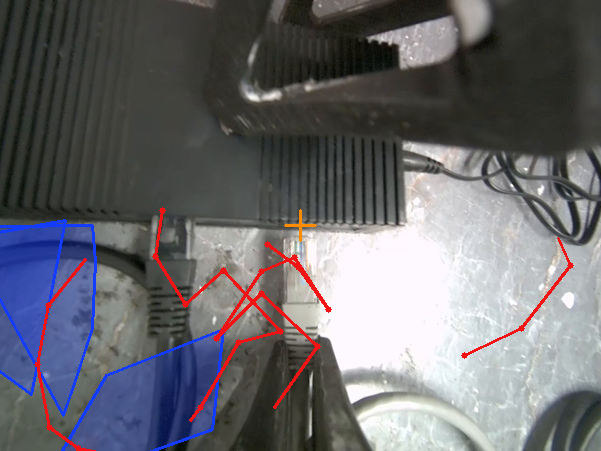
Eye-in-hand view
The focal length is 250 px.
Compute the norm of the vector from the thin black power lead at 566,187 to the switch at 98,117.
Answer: About 8.7in.
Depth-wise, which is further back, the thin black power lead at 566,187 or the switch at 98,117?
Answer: The thin black power lead.
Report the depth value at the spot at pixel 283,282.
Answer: About 4.1in.
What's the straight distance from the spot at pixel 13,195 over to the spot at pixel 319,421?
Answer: About 3.8in.
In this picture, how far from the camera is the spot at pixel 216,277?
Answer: About 3.9in.
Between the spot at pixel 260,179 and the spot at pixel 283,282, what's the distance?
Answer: About 1.6in.
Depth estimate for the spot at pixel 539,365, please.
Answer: About 5.0in.
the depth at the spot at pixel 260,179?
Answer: About 3.2in.
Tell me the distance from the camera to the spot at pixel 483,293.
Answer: About 4.9in.
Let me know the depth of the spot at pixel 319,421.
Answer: About 2.5in.
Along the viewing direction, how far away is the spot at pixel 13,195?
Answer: About 2.7in.
